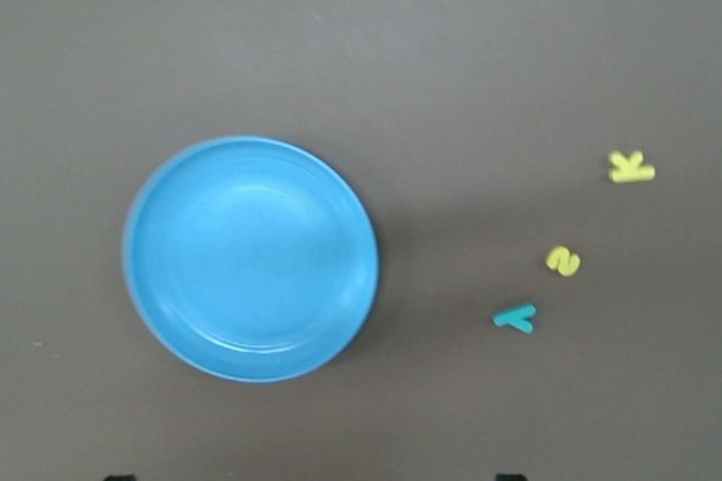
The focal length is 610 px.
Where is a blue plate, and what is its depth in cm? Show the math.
Pixel: (251, 259)
Edge pixels: (123, 259), (378, 259)
Apparent size = 378 − 123 = 255 px
Actual size ≈ 20.0 cm
Depth = focal length × actual size ÷ apparent size = 610 × 20.0 ÷ 255 = 47.8 cm
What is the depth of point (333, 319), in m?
0.49
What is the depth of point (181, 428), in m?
0.54
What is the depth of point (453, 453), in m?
0.54
